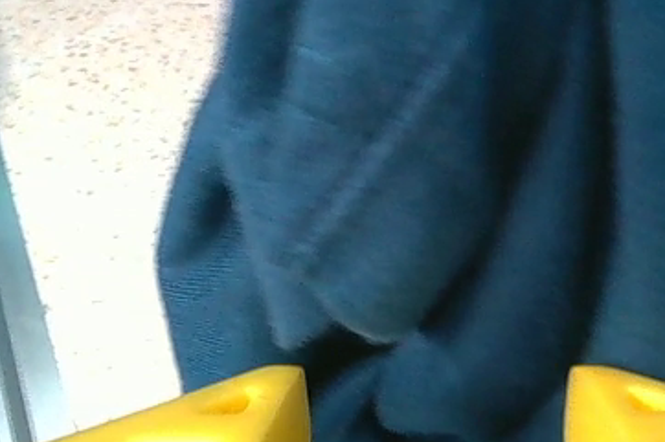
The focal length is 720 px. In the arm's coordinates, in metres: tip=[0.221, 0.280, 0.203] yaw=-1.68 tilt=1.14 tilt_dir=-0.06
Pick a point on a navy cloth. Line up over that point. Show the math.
Navy cloth: pixel (485, 147)
Where the gripper would land: (435, 402)
Error right in the image ≈ 0.008 m
Error up in the image ≈ 0.015 m
Image right, in the arm's axes = (cos(yaw), sin(yaw)) = (cos(-1.68), sin(-1.68)) = (-0.109, -0.994)
Image up, in the arm's axes = (-sin(yaw), cos(yaw)) = (0.994, -0.109)
Move = error right × image right + error up × image up = 0.008 × (-0.109, -0.994) + 0.015 × (0.994, -0.109) = (0.014, -0.010) m
Goal = tip + move = (0.221, 0.280) + (0.014, -0.010) = (0.235, 0.270) m
Length of the move = √(0.014² + (-0.010)²) = 0.017 m
Lined up to begin with (within 0.02 m)? 0.017 < 0.02, so yes
